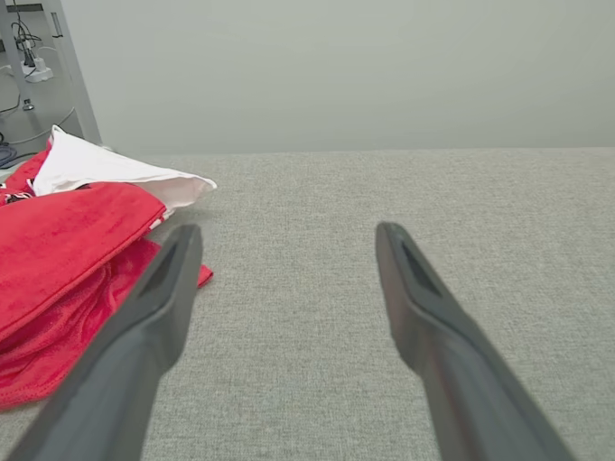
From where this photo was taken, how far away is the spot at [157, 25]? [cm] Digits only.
58.3

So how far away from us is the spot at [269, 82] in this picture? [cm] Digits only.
63.9

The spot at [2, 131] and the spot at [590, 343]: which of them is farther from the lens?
spot at [2, 131]

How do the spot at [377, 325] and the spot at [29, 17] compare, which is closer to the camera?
spot at [377, 325]

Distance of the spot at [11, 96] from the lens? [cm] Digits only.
150.6

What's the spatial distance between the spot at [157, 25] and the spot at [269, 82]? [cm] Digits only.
17.5

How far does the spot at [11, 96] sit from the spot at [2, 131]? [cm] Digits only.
31.0

